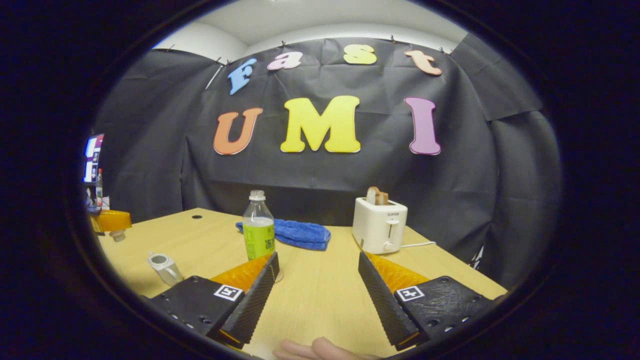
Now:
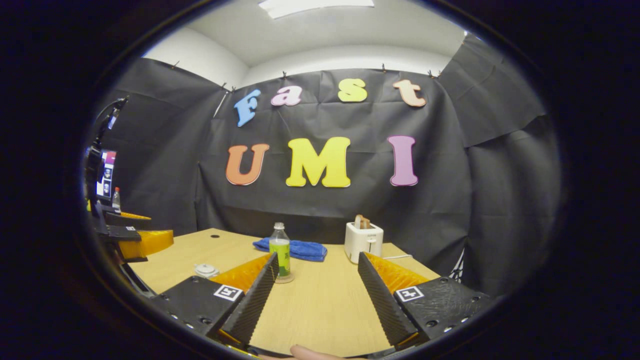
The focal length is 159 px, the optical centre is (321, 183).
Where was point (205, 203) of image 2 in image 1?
[192, 179]
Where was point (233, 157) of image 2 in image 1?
[222, 125]
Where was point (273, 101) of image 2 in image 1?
[269, 66]
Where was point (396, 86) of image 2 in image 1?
[408, 54]
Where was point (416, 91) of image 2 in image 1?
[430, 61]
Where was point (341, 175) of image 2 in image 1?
[349, 137]
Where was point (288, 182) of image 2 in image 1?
[283, 147]
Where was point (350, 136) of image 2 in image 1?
[359, 96]
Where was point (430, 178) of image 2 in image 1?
[452, 150]
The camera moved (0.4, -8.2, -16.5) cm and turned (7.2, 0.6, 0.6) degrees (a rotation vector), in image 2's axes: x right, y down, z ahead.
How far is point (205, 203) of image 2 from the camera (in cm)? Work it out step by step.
Match in image 1: (192, 179)
Lens distortion: too large to triangulate
Depth ≈ 92.5 cm
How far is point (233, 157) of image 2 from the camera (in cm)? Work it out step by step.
Match in image 1: (222, 125)
Lens distortion: too large to triangulate
Depth ≈ 94.2 cm
